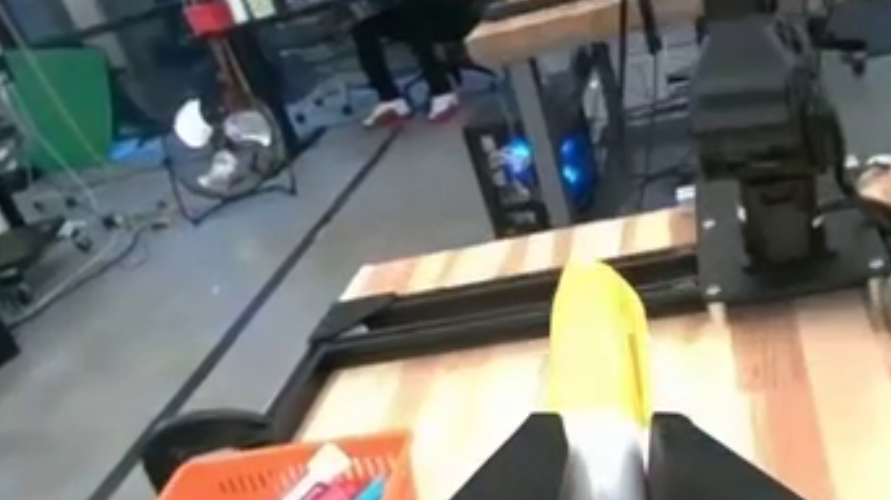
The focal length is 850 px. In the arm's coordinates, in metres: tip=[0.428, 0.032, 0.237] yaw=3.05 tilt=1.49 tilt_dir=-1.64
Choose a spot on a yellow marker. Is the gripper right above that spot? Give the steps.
Yellow marker: pixel (600, 337)
Where the gripper would land: (612, 457)
Offset right in the image ≈ 0.003 m
Offset up in the image ≈ 0.011 m
Image right, in the arm's axes = (cos(yaw), sin(yaw)) = (cos(3.05), sin(3.05)) = (-0.996, 0.091)
Image up, in the arm's axes = (-sin(yaw), cos(yaw)) = (-0.091, -0.996)
Move = offset right × image right + offset up × image up = 0.003 × (-0.996, 0.091) + 0.011 × (-0.091, -0.996) = (-0.004, -0.011) m
New position = tip + move = (0.428, 0.032) + (-0.004, -0.011) = (0.424, 0.021) m
Distance to move = √((-0.004)² + (-0.011)²) = 0.012 m
Lined up (within 0.02 m)? 0.012 < 0.02, so yes
